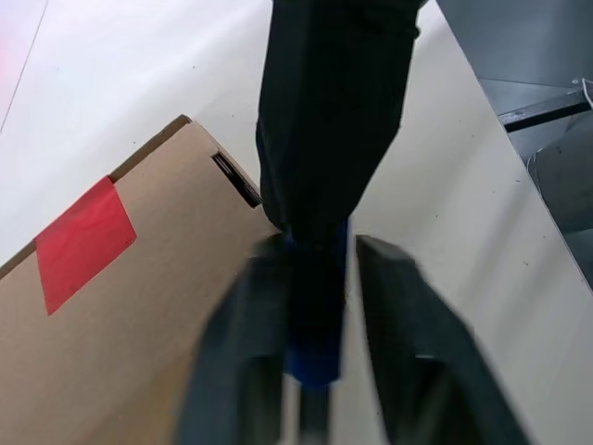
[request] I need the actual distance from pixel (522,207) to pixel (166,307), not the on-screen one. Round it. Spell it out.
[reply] Six inches.
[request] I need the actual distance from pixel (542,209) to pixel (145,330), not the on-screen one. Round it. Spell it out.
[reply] Seven inches.
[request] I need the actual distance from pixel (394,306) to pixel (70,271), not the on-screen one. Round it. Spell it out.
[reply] Four inches.
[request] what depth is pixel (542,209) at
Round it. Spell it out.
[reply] Six inches.
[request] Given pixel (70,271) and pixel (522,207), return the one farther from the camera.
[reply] Pixel (522,207).
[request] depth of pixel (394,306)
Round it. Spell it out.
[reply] Three inches.
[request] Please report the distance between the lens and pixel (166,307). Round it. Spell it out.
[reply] Four inches.
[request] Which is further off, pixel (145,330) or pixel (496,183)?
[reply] Pixel (496,183).
